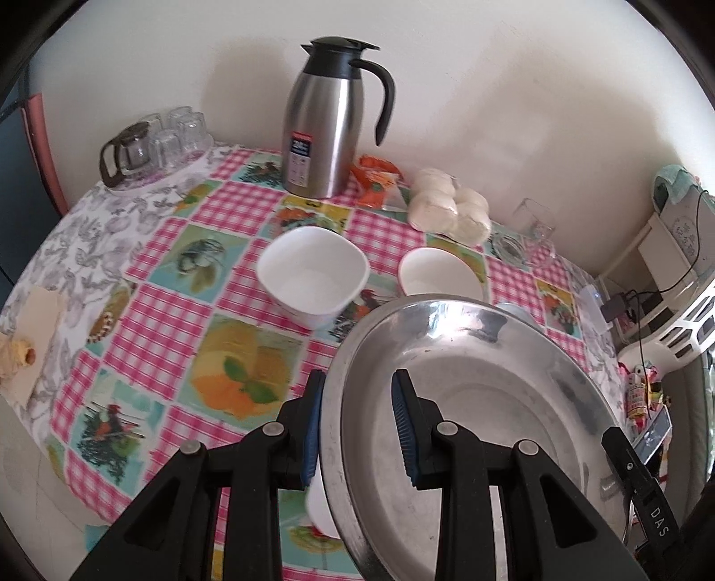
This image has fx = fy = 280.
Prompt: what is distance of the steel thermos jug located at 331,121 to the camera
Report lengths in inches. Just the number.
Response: 13.1

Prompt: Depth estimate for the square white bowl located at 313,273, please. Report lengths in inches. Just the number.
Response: 13.8

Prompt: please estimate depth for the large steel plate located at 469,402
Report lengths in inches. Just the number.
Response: 6.6

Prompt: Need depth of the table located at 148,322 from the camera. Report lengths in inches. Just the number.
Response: 10.5

